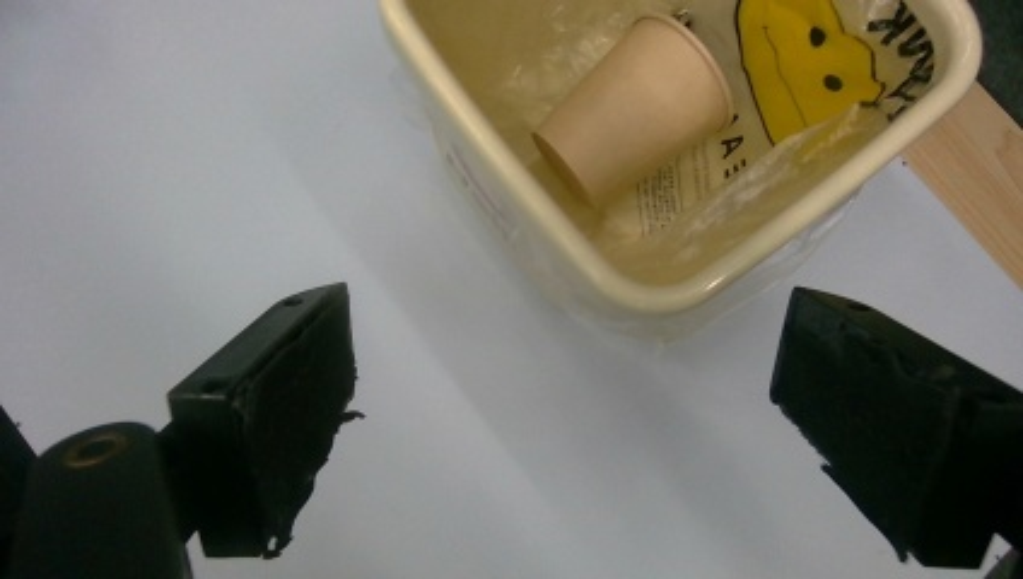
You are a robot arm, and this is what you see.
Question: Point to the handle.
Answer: I can't spot any handle.

